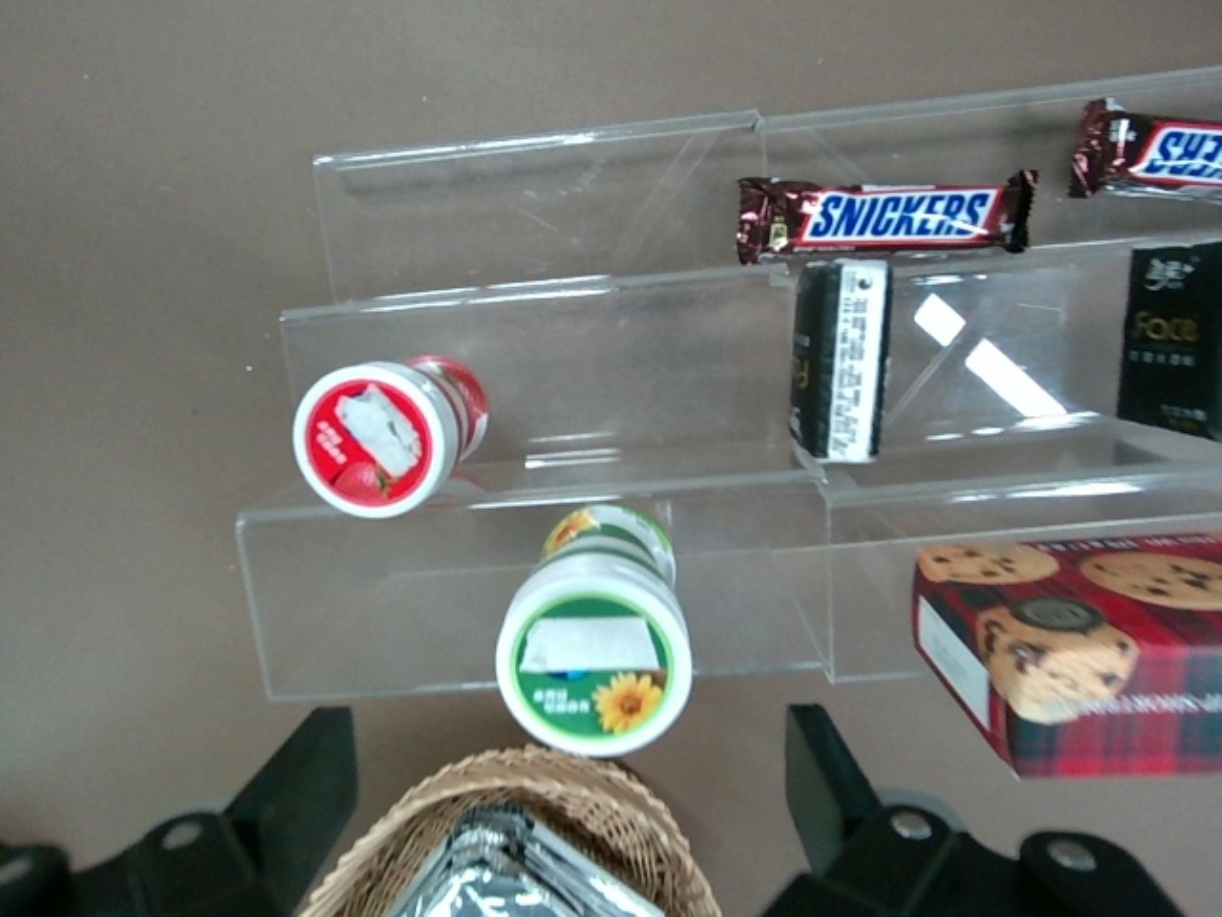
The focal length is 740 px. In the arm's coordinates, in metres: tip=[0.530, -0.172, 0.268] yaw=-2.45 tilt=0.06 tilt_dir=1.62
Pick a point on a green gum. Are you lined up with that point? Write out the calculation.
Green gum: pixel (594, 660)
Where the gripper would land: (591, 623)
Offset right in the image ≈ 0.001 m
Offset up in the image ≈ -0.011 m
Image right, in the arm's axes = (cos(yaw), sin(yaw)) = (cos(-2.45), sin(-2.45)) = (-0.770, -0.638)
Image up, in the arm's axes = (-sin(yaw), cos(yaw)) = (0.638, -0.770)
Move = offset right × image right + offset up × image up = 0.001 × (-0.770, -0.638) + (-0.011) × (0.638, -0.770) = (-0.008, 0.008) m
Goal = tip + move = (0.530, -0.172) + (-0.008, 0.008) = (0.522, -0.164) m
Distance to move = √((-0.008)² + 0.008²) = 0.011 m
Lined up (within 0.02 m)? 0.011 < 0.02, so yes
